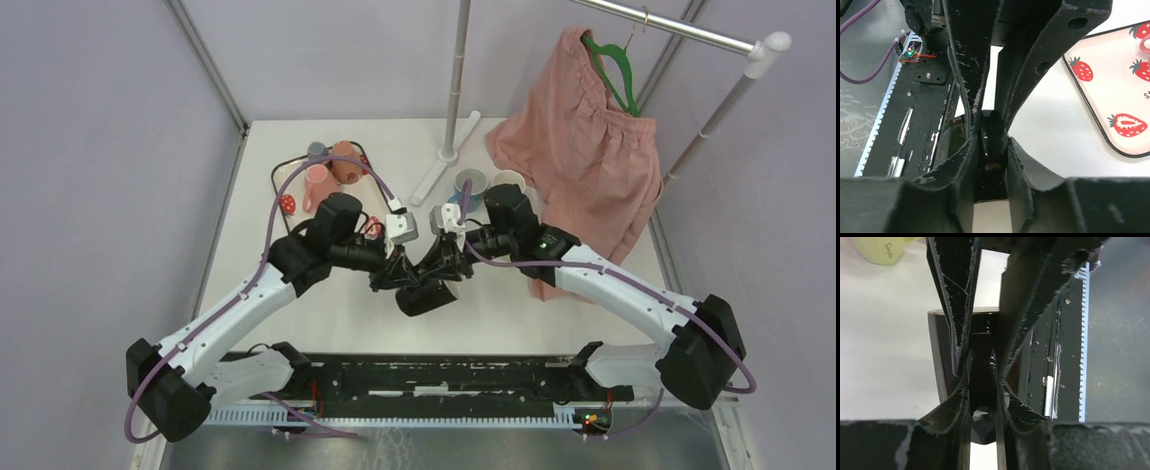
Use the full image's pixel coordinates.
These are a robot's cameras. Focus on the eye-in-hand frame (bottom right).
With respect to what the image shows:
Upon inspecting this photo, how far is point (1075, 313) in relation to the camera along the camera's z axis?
432 mm

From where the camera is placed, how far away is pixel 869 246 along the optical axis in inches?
11.54

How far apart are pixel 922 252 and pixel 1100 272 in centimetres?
37.6

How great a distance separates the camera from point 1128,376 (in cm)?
43.4

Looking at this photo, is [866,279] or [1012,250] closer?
[1012,250]

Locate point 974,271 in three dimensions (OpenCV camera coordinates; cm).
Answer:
(-0.8, -3.2, 8.3)

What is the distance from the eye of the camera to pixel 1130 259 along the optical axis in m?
0.514

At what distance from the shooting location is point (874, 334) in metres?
0.321

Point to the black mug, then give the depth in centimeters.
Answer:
(982, 364), 11.7 centimeters

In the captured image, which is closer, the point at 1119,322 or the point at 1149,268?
the point at 1119,322

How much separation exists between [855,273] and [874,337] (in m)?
0.113

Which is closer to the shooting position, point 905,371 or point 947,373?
point 947,373

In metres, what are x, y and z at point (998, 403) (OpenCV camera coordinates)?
(0.001, 0.022, 0.094)

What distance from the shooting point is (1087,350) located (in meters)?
0.421

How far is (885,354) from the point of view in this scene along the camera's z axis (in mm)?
320

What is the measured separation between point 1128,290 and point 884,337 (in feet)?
1.687

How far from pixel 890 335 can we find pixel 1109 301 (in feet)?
1.442

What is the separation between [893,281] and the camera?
0.348 meters
